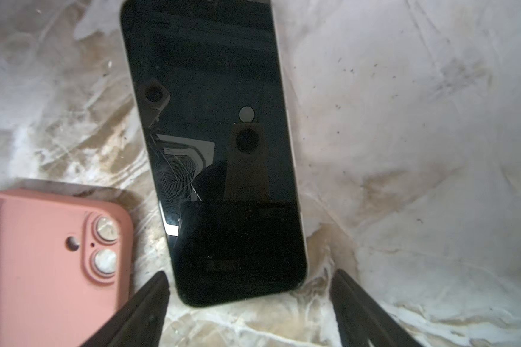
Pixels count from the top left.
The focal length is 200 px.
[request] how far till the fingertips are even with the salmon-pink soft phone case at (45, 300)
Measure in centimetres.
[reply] 0.7 cm.
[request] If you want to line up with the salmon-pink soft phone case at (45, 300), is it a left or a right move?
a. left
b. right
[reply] a.
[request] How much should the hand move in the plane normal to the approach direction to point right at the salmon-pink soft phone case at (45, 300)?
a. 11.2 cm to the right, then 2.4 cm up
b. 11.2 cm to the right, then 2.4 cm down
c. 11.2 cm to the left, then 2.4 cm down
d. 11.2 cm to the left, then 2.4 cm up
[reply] c.
